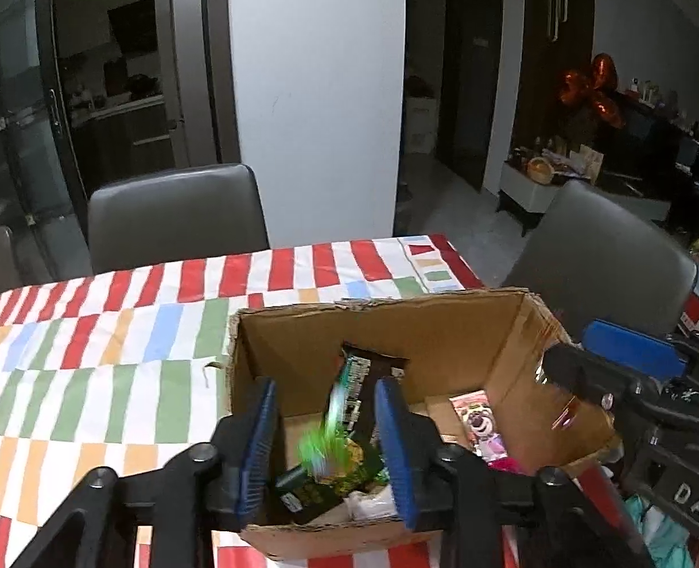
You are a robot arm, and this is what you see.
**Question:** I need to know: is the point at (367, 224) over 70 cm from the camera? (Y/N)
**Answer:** Y

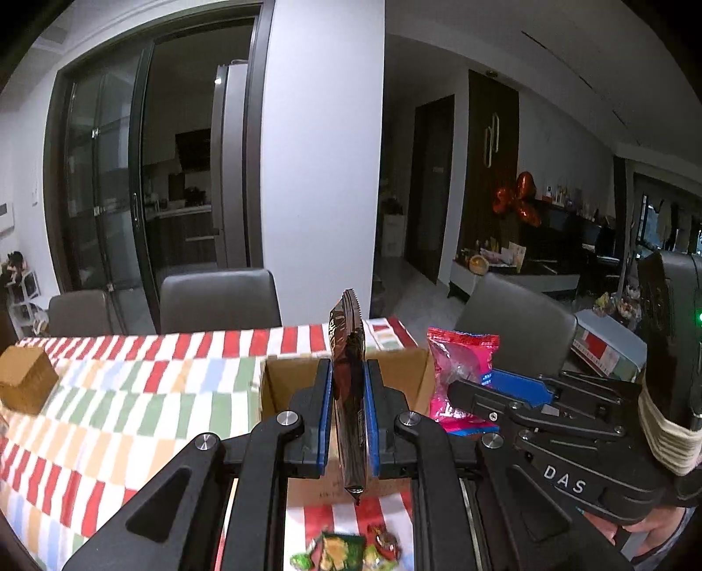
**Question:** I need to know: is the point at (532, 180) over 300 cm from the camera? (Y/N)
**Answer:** N

